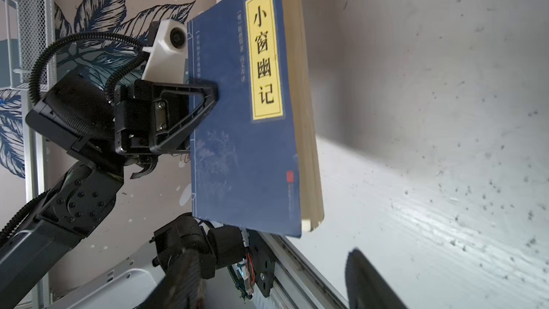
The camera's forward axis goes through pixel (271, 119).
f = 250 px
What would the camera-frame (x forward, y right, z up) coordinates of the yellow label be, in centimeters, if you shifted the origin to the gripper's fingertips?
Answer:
(9.1, -0.3, 5.9)
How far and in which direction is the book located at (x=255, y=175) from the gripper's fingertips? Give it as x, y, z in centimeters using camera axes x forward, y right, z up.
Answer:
(9.7, -1.2, 1.1)
